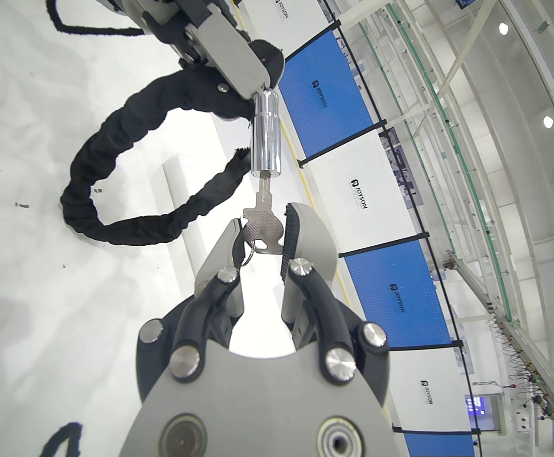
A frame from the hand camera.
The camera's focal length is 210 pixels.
(1) In three-dimensional space, how far apart are the point at (433, 358) and the point at (236, 64)?
Solution: 383.0 cm.
(2) Quick one: depth of the point at (328, 255)?
Solution: 9.9 cm.
(3) Is the point at (128, 198) out past 44 cm from the camera? Return a boolean.
Solution: False
(4) Depth of the point at (214, 25) from the viewer?
Solution: 11.2 cm.
(5) Along the viewing direction, how far away is the point at (433, 358)?
Solution: 256.4 cm.
(6) Range to the point at (236, 64)?
Solution: 11.8 cm.
(7) What depth would a depth sensor at the camera report for the point at (350, 19)?
Solution: 283.0 cm.
(8) How much distance separates the camera from the point at (130, 398)?
Solution: 23.6 cm.
